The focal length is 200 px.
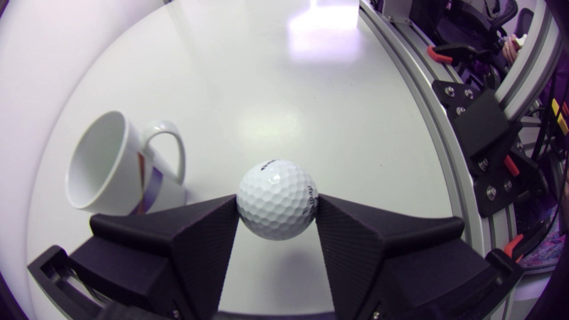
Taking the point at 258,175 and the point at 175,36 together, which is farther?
the point at 175,36

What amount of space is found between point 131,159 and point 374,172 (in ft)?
0.649

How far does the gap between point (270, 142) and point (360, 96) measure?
12.1 centimetres

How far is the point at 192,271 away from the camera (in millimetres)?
61

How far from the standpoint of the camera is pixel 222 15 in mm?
408

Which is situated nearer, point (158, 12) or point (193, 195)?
point (193, 195)

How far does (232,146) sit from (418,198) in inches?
7.72

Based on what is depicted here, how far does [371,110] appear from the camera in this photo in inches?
8.31

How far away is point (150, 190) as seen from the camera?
12.5cm

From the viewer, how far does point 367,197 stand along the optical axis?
0.163m

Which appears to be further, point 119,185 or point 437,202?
point 437,202

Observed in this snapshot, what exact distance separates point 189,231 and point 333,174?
0.143 metres

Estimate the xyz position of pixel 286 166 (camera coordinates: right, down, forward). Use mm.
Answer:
(6, 13, 126)

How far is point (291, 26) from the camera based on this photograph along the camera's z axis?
1.084 feet

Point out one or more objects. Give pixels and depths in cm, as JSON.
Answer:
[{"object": "white golf ball", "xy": [276, 200], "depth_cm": 11.3}, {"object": "white cup", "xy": [116, 165], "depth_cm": 9.2}]

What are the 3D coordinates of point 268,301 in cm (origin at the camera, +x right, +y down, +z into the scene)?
(-0.6, 12.6, 12.8)

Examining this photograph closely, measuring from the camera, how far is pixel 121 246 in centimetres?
4.7

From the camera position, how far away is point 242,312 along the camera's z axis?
0.123 m
